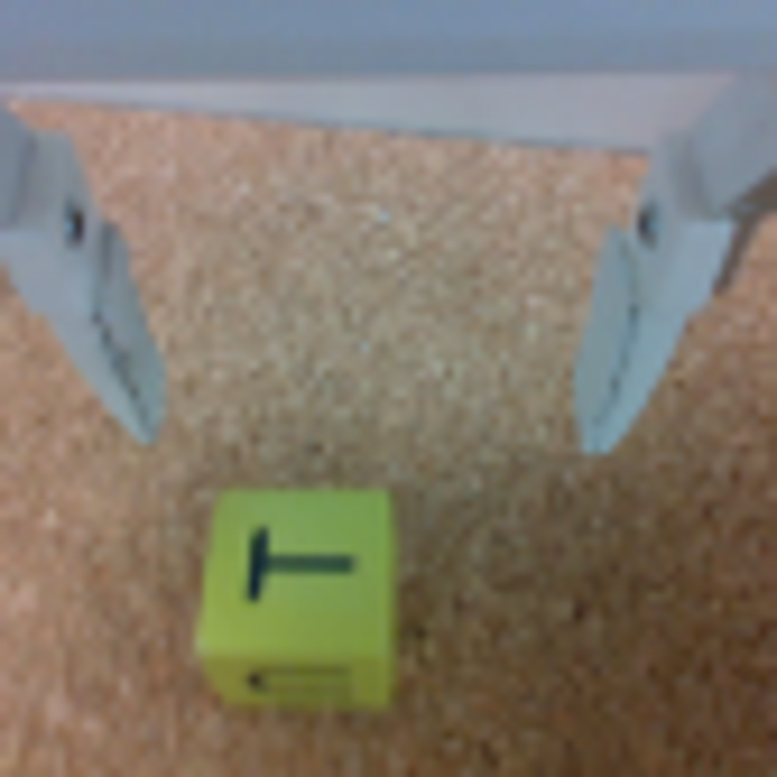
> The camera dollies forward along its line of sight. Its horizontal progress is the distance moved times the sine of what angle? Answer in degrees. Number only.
35
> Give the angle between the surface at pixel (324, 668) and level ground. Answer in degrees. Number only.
87
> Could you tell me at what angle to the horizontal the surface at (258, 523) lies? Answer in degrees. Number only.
0
